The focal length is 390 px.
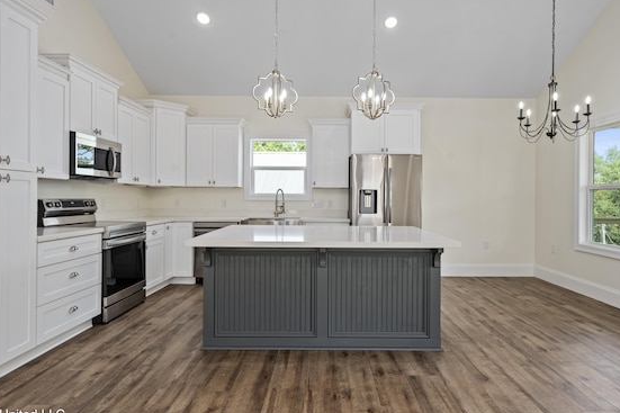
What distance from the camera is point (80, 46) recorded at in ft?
14.9

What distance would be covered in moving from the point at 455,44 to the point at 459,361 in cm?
410

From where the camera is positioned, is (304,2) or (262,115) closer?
(304,2)

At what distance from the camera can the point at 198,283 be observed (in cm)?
547

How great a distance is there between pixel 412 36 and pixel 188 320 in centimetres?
436

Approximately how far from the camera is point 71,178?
3.81m

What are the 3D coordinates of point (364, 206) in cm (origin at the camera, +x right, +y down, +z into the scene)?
(74, 0, 529)

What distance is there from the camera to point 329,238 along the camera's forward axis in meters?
2.97

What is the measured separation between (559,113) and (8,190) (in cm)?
614

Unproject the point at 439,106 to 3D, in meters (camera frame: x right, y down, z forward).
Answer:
(2.01, -1.56, 5.91)

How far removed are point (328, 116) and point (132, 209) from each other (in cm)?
314

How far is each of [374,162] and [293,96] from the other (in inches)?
66.4

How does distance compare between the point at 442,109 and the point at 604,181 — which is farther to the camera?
the point at 442,109

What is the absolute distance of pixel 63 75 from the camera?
3.63 meters

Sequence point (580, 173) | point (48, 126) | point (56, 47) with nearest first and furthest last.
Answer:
point (48, 126), point (56, 47), point (580, 173)

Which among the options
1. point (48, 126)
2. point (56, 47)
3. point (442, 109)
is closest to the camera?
point (48, 126)

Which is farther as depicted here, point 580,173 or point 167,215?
point 167,215

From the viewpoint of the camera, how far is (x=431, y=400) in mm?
2333

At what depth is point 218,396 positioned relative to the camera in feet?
7.91

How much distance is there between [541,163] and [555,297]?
211 cm

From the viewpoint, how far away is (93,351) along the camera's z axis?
3.13 metres

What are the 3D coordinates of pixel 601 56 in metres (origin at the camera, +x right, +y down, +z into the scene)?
(3.50, -1.80, 4.48)

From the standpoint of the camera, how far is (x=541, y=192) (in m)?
5.71
